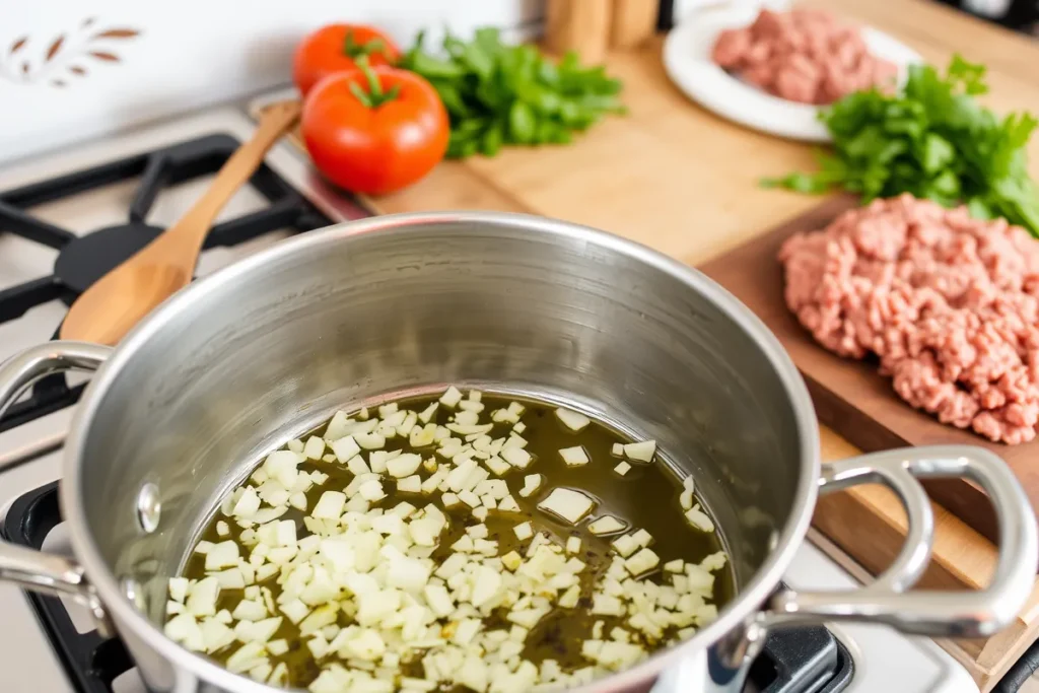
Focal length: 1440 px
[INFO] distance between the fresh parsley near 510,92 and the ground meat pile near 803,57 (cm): 20.6
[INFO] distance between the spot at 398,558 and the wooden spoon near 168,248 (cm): 23.7
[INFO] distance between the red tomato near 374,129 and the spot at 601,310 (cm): 19.6
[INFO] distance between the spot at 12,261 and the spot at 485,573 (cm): 36.3
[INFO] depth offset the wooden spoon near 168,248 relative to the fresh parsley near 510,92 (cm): -12.9
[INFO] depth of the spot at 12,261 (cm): 85.6
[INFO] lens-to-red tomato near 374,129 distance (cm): 85.8
